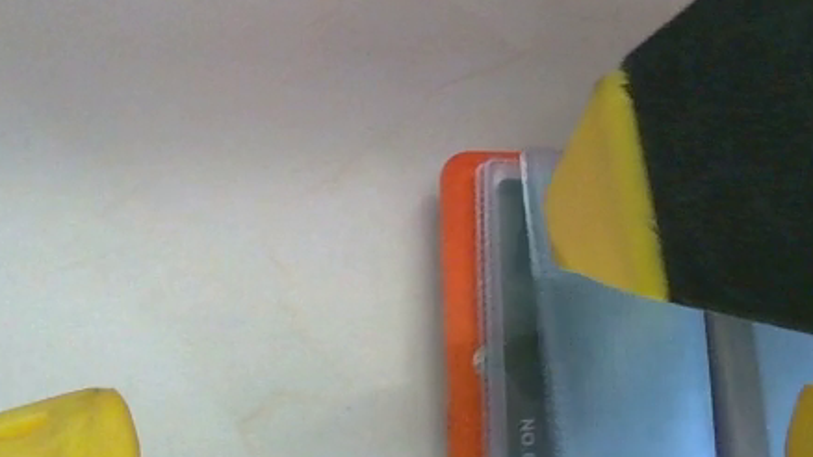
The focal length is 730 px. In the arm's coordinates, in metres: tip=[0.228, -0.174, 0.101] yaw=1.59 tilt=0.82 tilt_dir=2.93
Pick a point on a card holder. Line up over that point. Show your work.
Card holder: pixel (472, 452)
Where the gripper would land: (373, 420)
Offset right in the picture: about 0.022 m
Offset up in the picture: about -0.006 m
Picture right, in the arm's axes = (cos(yaw), sin(yaw)) = (cos(1.59), sin(1.59)) = (-0.019, 1.000)
Picture up, in the arm's axes = (-sin(yaw), cos(yaw)) = (-1.000, -0.019)
Move = offset right * picture right + offset up * picture up = 0.022 * (-0.019, 1.000) + (-0.006) * (-1.000, -0.019) = (0.006, 0.022) m
Goal = tip + move = (0.228, -0.174) + (0.006, 0.022) = (0.234, -0.152) m
Distance to move = sqrt(0.006^2 + 0.022^2) = 0.023 m
Already lined up (within 0.02 m)? 0.023 >= 0.02, so no
